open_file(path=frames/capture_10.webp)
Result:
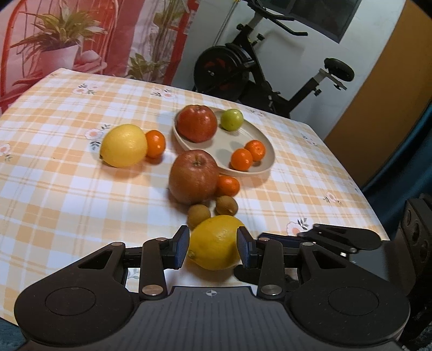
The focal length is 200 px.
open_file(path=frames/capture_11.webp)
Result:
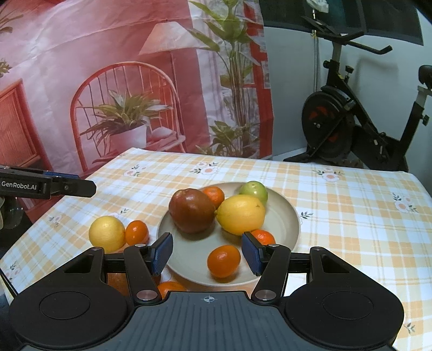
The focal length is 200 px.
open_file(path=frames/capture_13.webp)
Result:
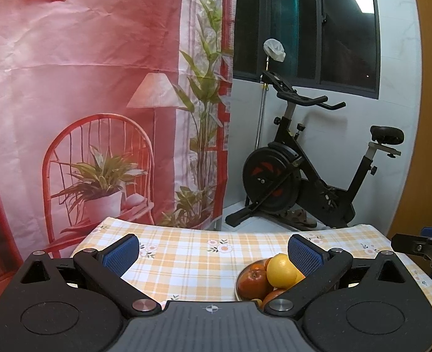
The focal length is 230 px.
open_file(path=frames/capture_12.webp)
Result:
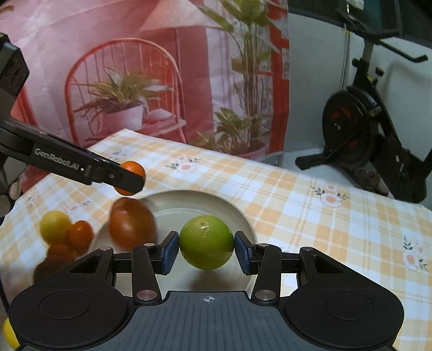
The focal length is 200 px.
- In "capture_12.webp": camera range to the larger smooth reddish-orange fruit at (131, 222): 0.21 metres
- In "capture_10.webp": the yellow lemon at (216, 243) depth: 0.16 metres
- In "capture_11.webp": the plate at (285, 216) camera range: 0.28 metres
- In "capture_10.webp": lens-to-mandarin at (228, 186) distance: 0.26 metres
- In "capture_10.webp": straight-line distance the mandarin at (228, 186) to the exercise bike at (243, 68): 1.23 metres
